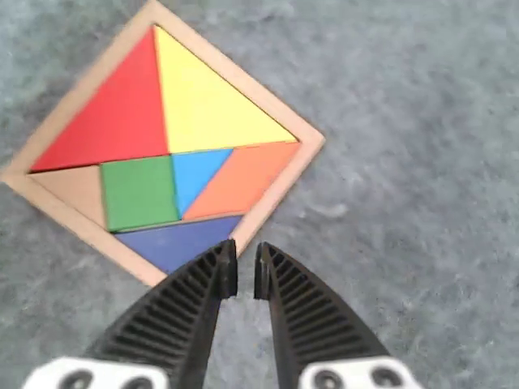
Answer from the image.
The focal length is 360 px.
camera to the yellow triangle at pixel x=208, y=115 distance pls
Answer: 7.8in
Would you say the green square is wider than 2in?
Answer: no
